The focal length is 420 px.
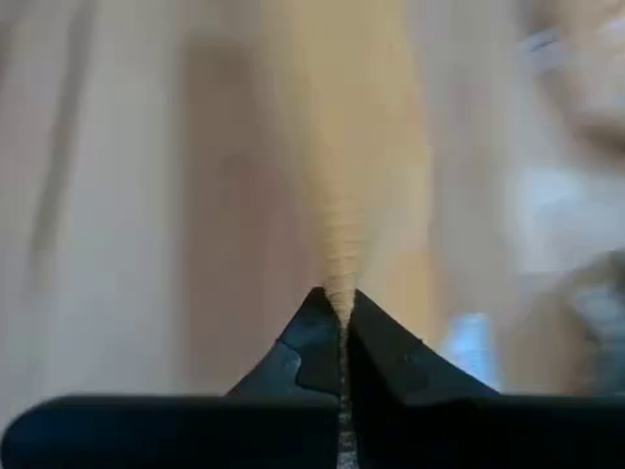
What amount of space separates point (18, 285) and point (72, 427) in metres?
0.165

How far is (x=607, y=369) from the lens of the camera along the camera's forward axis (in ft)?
0.916

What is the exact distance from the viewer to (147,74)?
216mm

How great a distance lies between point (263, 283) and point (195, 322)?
0.038 meters

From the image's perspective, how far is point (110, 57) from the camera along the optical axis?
0.210 m

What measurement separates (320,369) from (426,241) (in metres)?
0.211

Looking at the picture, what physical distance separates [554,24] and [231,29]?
31.2cm

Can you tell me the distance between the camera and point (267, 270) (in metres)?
0.214

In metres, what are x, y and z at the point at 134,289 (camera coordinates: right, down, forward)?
(-0.079, 0.024, 0.185)

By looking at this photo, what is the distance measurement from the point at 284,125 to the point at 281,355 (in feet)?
0.634

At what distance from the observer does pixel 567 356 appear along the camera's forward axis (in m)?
0.288

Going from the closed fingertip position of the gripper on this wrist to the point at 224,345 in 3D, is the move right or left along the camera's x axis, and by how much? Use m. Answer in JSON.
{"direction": "left", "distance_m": 0.048}

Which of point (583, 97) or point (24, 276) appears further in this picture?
point (583, 97)

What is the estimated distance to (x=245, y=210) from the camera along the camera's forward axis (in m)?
0.218

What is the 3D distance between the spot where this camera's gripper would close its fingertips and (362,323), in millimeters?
28

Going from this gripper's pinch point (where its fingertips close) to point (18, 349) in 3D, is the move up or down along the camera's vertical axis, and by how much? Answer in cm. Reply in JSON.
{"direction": "down", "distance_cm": 2.6}

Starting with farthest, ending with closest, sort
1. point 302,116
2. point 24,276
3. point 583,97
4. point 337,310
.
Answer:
point 583,97
point 302,116
point 24,276
point 337,310

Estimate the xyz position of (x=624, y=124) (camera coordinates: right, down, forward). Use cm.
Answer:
(28.4, -10.0, 39.1)

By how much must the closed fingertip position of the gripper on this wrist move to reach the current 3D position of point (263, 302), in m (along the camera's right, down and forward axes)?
(-0.031, 0.015, 0.099)

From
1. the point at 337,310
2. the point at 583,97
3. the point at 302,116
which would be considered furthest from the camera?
the point at 583,97

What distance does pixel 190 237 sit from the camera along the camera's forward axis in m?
0.202

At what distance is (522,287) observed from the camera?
0.288 meters

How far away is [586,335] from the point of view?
11.91 inches

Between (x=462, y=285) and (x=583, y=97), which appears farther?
(x=583, y=97)

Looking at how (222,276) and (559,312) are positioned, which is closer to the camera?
(222,276)

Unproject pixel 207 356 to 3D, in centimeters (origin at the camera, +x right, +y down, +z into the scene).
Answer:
(-4.7, 5.5, 19.0)

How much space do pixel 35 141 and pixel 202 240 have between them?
8.5cm
